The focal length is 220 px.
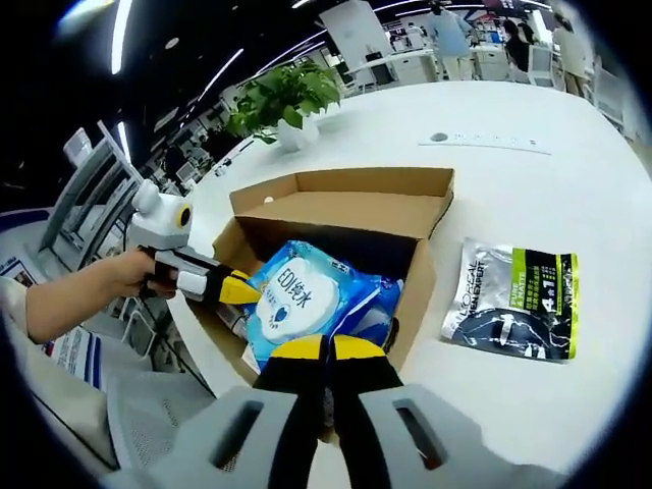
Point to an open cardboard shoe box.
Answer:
(336,209)

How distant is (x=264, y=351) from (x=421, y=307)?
130mm

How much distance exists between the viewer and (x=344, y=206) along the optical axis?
26.4 cm

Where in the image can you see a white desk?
[530, 131]

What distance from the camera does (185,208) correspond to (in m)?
0.213

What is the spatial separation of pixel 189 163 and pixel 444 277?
572.7cm

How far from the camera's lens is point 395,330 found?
123 millimetres

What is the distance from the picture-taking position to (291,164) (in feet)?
1.982

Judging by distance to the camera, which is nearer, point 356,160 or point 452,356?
point 452,356

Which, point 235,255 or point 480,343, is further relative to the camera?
point 235,255

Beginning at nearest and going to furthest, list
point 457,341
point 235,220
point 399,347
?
point 399,347 → point 457,341 → point 235,220

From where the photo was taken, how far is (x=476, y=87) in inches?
18.93

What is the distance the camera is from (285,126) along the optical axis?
0.586 metres

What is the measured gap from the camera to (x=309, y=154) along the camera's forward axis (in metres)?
0.598

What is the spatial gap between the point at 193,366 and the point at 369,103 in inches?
79.27

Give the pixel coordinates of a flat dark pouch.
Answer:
(514, 301)

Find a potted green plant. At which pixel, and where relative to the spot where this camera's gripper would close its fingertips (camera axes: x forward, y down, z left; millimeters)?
(285, 97), offset (373, -460, 128)

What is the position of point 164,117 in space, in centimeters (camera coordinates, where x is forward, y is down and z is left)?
(393.7, -343.0, 453.9)

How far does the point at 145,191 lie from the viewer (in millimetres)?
165

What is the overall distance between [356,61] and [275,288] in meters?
5.761

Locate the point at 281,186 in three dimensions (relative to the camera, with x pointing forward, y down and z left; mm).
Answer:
(393, -102, 86)
